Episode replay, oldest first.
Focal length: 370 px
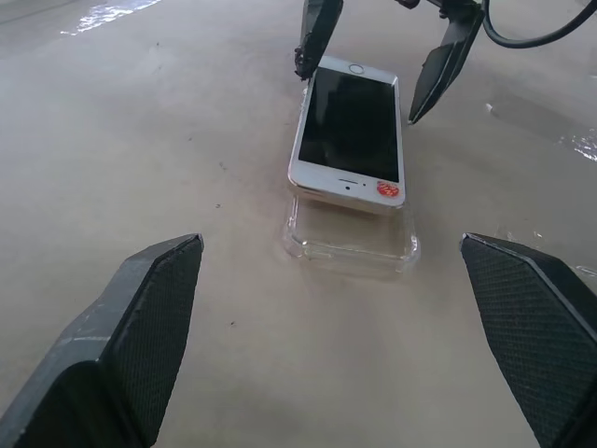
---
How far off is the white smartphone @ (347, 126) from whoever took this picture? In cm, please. Roughly 19.4 centimeters.
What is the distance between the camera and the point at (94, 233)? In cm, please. Roughly 14.5 centimeters.
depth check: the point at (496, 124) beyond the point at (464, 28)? Yes.
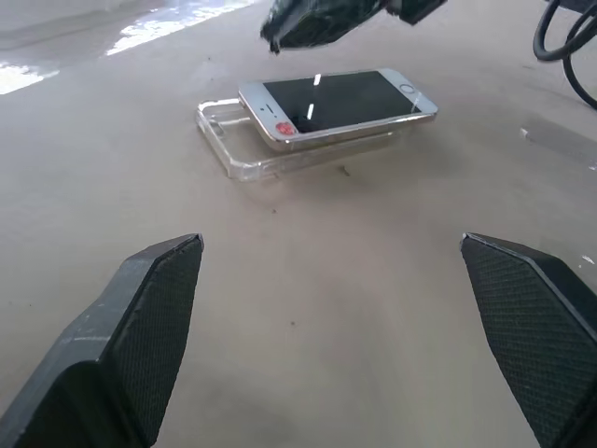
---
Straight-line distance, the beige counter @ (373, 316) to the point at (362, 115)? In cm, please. Roughly 12.3 centimeters.
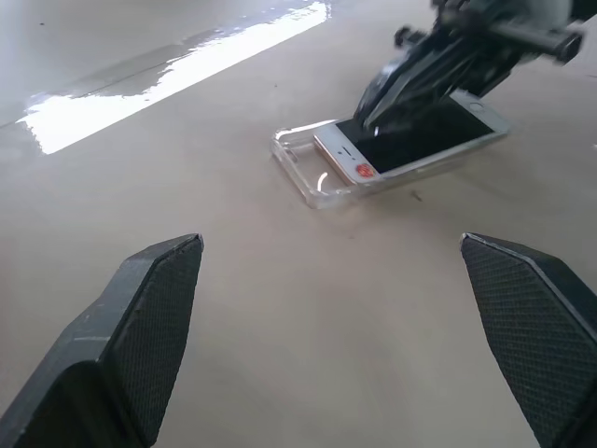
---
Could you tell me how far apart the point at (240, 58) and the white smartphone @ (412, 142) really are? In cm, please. Roughly 15.6 centimeters.
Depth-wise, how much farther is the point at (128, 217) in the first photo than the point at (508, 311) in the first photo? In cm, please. Roughly 7.4 centimeters.
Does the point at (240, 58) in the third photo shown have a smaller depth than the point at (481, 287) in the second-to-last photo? No.
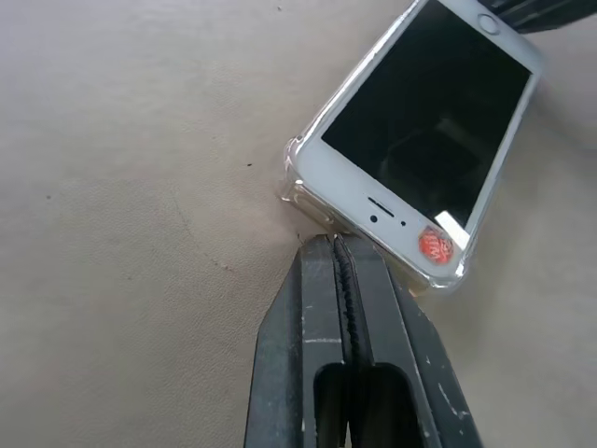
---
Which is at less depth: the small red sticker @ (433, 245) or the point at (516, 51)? The small red sticker @ (433, 245).
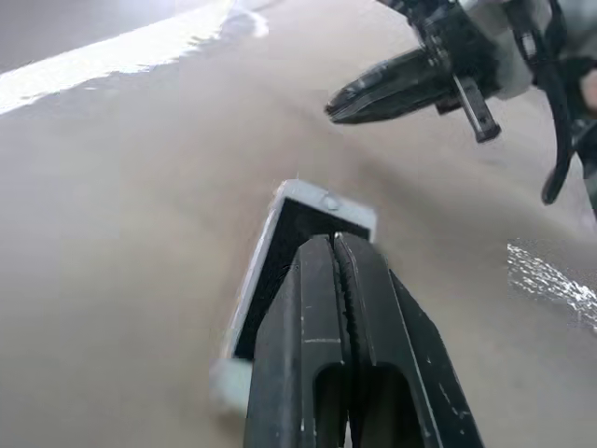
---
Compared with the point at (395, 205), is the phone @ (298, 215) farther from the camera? No.
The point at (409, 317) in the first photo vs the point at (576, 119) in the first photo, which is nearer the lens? The point at (409, 317) in the first photo.
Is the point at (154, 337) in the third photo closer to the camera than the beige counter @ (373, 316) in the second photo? Yes.
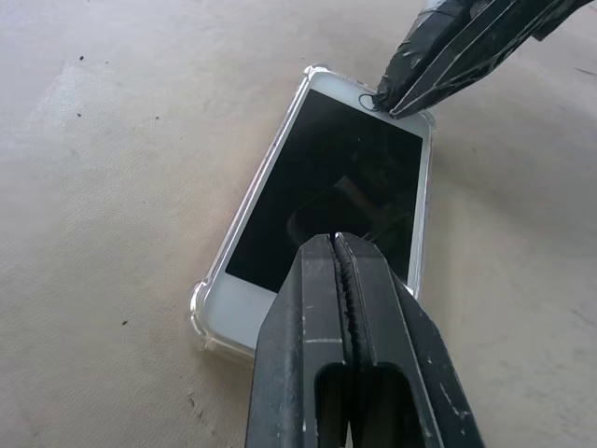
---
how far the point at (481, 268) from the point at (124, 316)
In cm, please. Roughly 11.2 centimeters.
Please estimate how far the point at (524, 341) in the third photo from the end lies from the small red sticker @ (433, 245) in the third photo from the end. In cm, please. Roughly 4.2 centimeters.
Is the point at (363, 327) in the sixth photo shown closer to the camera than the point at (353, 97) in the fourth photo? Yes.
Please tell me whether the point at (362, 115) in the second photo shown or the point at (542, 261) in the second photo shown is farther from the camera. The point at (362, 115) in the second photo shown.
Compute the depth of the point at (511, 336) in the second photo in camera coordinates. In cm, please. Roughly 7.9 centimeters.
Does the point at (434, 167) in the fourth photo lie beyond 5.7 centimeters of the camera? Yes.
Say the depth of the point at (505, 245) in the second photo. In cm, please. Roughly 8.5 centimeters.
